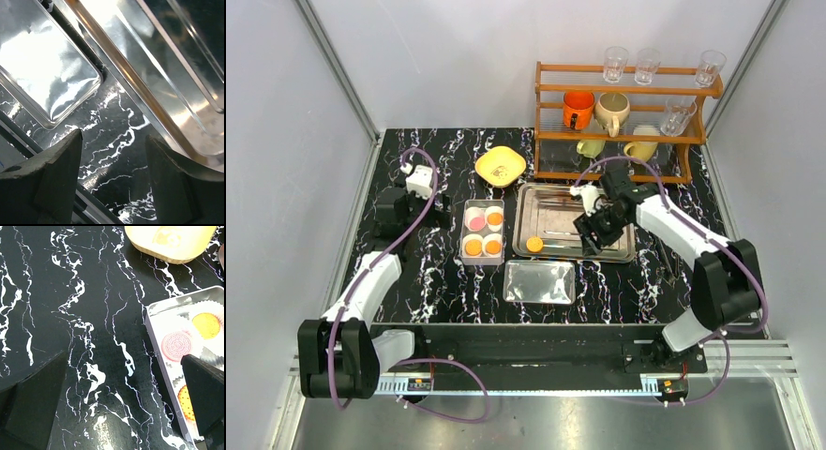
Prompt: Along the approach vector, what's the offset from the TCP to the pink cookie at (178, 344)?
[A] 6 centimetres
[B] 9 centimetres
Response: B

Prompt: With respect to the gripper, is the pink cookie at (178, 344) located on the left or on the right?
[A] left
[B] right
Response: B

